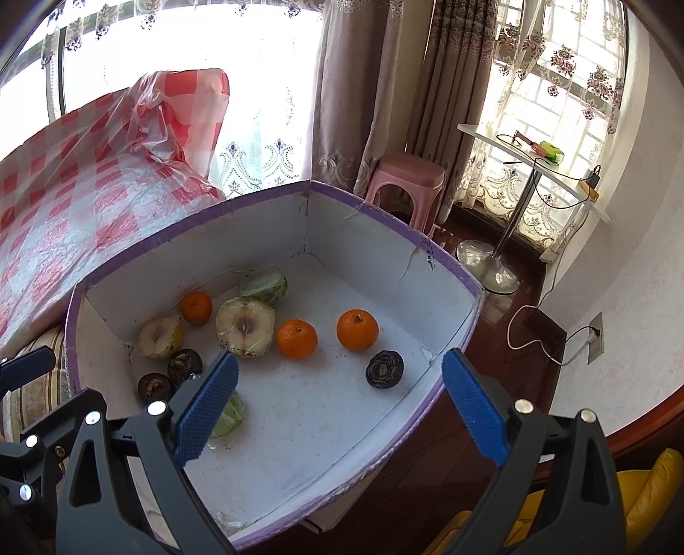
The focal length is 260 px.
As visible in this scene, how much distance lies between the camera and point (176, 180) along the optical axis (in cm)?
28.9

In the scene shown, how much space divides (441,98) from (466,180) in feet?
1.791

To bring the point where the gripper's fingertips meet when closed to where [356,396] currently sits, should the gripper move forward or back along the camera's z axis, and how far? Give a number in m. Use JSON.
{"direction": "forward", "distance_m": 0.115}

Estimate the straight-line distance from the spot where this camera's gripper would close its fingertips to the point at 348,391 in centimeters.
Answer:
13.8

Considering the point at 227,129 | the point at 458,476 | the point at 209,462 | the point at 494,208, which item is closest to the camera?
the point at 209,462

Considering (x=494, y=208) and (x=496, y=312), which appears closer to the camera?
(x=496, y=312)

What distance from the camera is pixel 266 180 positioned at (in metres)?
1.097

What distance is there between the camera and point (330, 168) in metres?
1.053

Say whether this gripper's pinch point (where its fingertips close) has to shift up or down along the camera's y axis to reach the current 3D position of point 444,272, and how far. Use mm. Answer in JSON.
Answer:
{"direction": "up", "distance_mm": 45}

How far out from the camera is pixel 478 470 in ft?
2.133

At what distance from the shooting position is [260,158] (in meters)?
1.005

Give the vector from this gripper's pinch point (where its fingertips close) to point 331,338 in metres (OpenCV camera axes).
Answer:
(-0.011, 0.027, 0.159)

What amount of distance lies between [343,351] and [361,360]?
21mm

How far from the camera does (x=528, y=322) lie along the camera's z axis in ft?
3.561

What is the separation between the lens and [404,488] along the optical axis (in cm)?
62.2

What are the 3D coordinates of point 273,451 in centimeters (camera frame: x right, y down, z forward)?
(-6.0, 15.3, 19.5)

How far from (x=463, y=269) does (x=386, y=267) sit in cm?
9.5

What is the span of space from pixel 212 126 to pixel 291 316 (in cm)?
35.5

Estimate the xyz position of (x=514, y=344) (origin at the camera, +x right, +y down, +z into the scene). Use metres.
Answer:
(0.808, 0.295, 1.011)

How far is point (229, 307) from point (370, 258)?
166 millimetres

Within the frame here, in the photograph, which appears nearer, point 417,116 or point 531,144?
point 531,144

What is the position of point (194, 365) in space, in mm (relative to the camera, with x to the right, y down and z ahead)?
(-144, 84, 222)

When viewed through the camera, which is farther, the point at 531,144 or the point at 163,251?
the point at 531,144

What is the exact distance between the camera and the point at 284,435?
20.7 centimetres

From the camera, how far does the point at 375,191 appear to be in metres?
1.091

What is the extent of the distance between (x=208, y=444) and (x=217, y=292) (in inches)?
7.25

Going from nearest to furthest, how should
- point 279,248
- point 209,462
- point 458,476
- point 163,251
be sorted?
1. point 209,462
2. point 163,251
3. point 279,248
4. point 458,476
